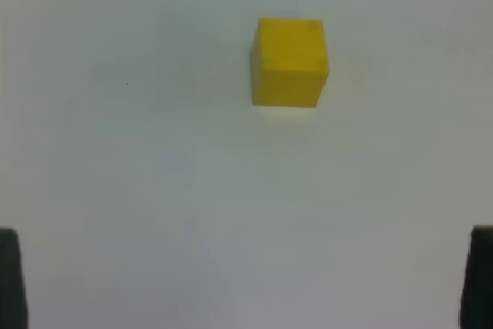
<question>Is the separation between the yellow cube and the tool tip below 20 inches? True or false?</question>
<answer>True.</answer>
